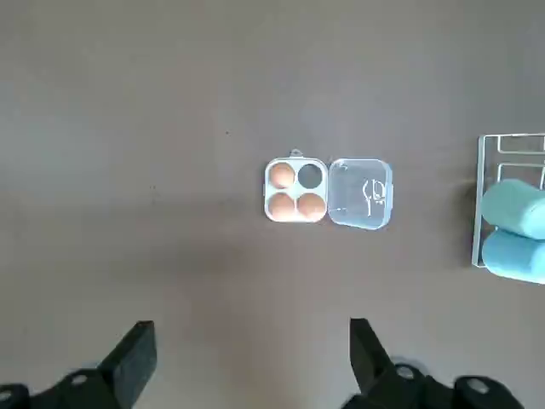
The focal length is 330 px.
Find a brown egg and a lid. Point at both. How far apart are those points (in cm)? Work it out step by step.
Brown egg: pixel (311, 204), depth ≈ 52.5 cm
Lid: pixel (360, 187), depth ≈ 51.7 cm
Offset across the image ≈ 8.1 cm
Depth offset = 52.5 - 51.7 = 0.8 cm
Straight-line distance = √(offset across the image² + depth offset²) = √(8.1² + 0.8²) = 8.1 cm
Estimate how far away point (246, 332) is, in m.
0.595
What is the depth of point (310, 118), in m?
0.554
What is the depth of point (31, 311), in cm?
58.0
